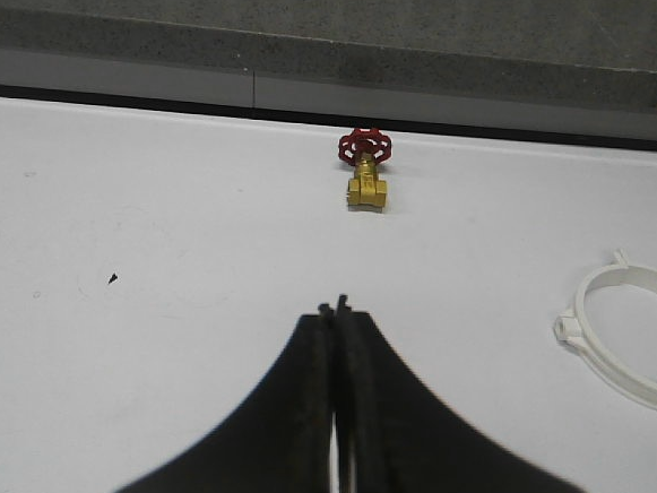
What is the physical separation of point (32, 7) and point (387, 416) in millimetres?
563

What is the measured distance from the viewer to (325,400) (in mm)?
88

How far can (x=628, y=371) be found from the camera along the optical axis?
1.261ft

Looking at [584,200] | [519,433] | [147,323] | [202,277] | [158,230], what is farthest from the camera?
[584,200]

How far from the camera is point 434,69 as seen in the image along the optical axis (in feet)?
1.794

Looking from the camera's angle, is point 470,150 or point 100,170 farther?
point 470,150

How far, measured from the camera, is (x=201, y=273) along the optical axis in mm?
434

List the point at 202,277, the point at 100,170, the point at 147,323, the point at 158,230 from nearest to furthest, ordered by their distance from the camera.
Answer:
the point at 147,323 < the point at 202,277 < the point at 158,230 < the point at 100,170

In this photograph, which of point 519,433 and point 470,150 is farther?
point 470,150

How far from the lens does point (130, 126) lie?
1.830 ft

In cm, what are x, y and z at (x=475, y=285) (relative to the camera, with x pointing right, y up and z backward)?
(11.9, -3.2, -45.3)

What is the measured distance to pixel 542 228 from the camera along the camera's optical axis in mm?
509

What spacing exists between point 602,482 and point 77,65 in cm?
56.6

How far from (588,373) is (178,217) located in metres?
0.342

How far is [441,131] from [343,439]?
21.23 inches

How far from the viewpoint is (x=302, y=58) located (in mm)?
540

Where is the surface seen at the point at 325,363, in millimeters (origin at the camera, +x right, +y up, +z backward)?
(-1, -21, -103)

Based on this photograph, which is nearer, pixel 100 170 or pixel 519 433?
pixel 519 433

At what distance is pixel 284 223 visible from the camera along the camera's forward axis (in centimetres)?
48.3

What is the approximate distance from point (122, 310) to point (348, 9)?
0.334 metres

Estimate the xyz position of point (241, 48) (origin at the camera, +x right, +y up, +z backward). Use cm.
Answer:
(-8.4, 19.2, -53.2)

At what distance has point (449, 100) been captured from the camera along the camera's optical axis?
575mm

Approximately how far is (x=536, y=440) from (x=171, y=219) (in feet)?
1.059
